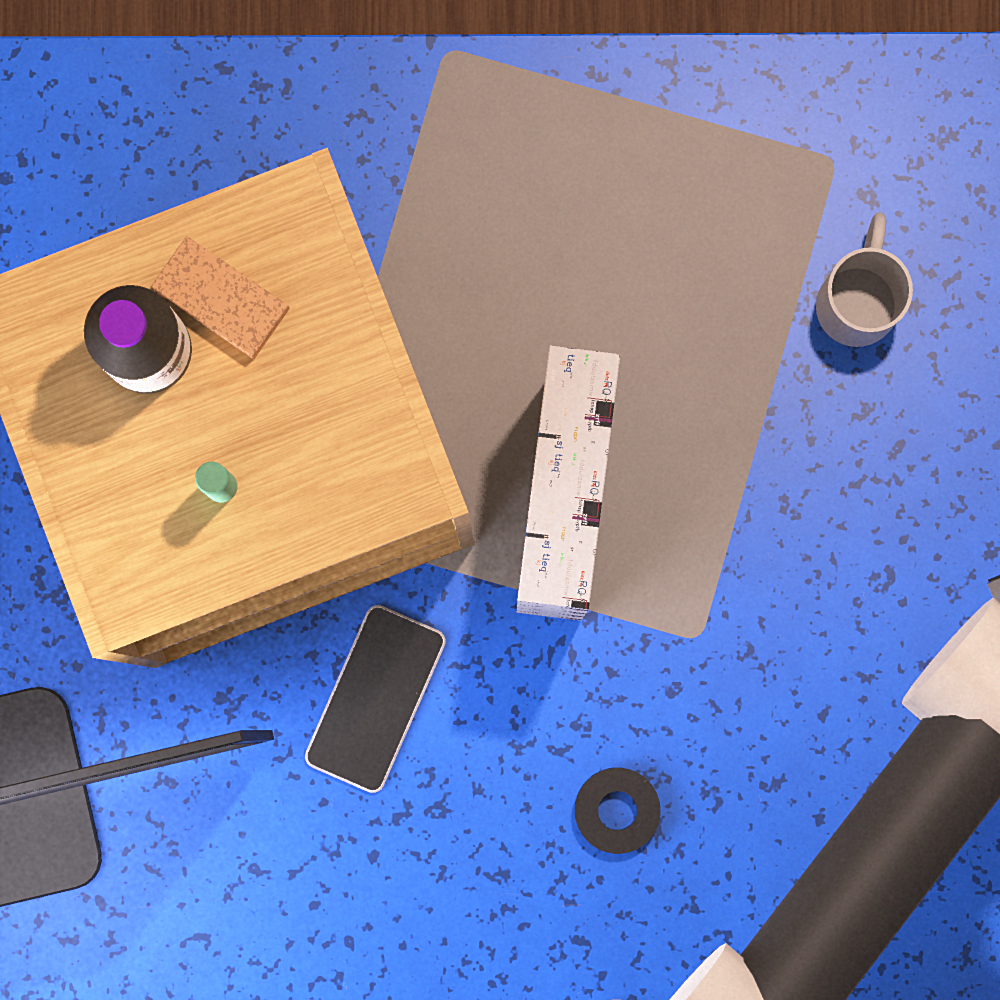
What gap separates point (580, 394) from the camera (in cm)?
267.0

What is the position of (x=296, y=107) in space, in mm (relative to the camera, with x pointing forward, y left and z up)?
(2969, 170, 328)

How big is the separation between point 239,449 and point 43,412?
0.141 metres

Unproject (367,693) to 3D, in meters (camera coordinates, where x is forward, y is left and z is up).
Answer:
(2.929, 0.109, -0.160)

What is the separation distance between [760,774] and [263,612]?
1.417 ft

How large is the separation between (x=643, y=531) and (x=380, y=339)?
50.2cm

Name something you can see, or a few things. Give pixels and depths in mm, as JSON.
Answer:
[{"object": "box", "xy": [220, 297], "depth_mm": 2490}]

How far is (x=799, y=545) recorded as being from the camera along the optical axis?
9.661 feet

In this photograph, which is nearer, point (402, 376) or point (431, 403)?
point (402, 376)

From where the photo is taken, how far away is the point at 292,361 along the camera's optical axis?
98.71 inches

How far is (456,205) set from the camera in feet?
9.721

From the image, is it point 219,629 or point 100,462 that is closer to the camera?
point 100,462

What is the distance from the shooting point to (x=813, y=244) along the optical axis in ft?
9.712

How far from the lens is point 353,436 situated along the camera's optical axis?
2504 millimetres

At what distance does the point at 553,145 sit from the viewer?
2.966 metres

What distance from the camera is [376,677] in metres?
2.930

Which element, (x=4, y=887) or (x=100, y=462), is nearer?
(x=100, y=462)

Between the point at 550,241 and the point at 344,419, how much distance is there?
507 mm
